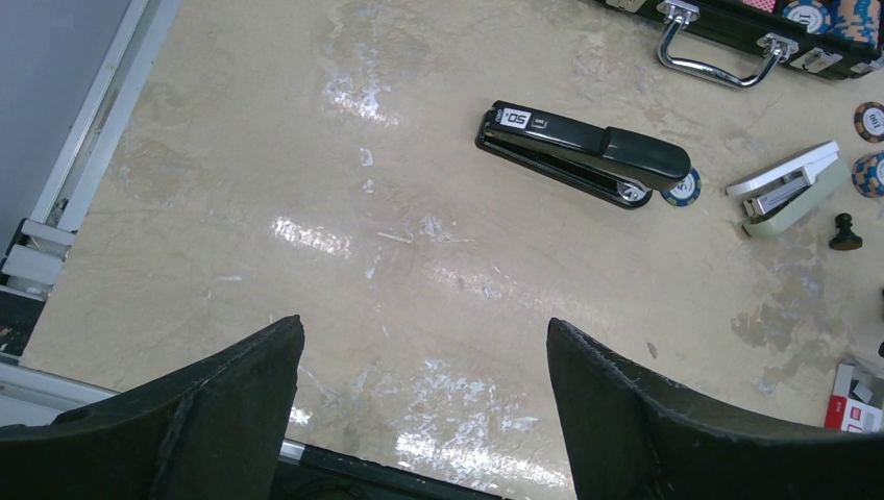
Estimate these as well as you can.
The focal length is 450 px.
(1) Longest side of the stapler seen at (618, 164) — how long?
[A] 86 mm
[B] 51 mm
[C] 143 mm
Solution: C
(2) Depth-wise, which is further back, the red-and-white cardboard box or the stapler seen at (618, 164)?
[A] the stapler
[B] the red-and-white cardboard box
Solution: B
